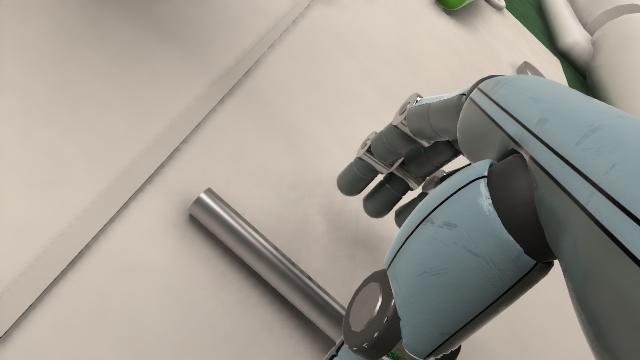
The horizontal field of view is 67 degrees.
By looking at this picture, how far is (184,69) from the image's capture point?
26.5 cm

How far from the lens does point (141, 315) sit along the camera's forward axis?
17.3 centimetres

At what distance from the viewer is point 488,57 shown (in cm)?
67.1

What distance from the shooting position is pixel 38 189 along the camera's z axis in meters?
0.177

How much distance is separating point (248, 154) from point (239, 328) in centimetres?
9.7

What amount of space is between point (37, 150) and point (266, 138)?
0.119 metres

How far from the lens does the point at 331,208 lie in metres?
0.273

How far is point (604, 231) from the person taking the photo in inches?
2.75

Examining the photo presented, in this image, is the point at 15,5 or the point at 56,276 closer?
the point at 56,276

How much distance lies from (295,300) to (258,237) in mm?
31

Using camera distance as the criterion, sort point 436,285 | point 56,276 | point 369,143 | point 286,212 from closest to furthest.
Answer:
point 436,285 < point 56,276 < point 369,143 < point 286,212

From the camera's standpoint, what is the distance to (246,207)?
0.234 metres

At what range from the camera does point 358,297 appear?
13.0cm

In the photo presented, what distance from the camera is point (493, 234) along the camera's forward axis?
100 millimetres

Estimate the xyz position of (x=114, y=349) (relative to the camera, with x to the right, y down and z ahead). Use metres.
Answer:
(-0.069, 0.057, 0.161)

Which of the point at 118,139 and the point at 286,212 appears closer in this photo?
the point at 118,139

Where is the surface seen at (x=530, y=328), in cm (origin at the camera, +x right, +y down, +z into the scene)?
(14.4, 10.2, 32.9)

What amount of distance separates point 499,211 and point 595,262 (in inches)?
1.30

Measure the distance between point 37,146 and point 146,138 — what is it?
0.046m

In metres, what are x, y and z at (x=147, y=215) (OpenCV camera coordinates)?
(-0.071, 0.015, 0.199)

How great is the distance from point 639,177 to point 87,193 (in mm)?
181

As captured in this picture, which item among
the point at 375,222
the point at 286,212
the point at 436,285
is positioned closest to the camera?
the point at 436,285

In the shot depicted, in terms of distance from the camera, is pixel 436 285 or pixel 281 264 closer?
pixel 436 285
